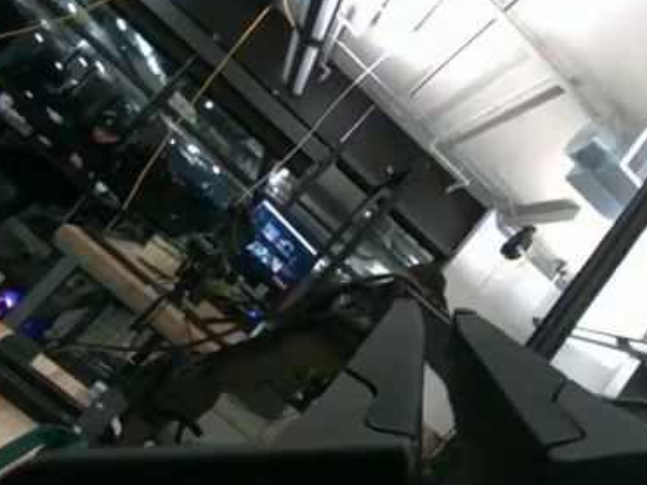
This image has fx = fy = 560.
What's the length of the vector from the spot at (x=531, y=35) to the spot at (x=609, y=321)? (Unit: m)
1.95 meters

What's the front-to-back distance from the spot at (x=545, y=345) to the spot at (x=479, y=122), relative to the camera? (Unit: m)
3.29 meters

Camera-to-spot at (x=496, y=28) range? (Unit: m)
3.22 meters

For the spot at (x=609, y=321) and the spot at (x=531, y=35), which is farther from the camera?
the spot at (x=609, y=321)

From the camera, how far is the spot at (x=607, y=51)? (Unit: m)
2.69 meters

Please tell me the depth of the spot at (x=614, y=168) as seen from the camera. (Unit: m)
2.71 meters

If you stretched a string from the spot at (x=607, y=51) straight to the spot at (x=496, y=28), how long would it be? (Unit: m)
0.73 meters

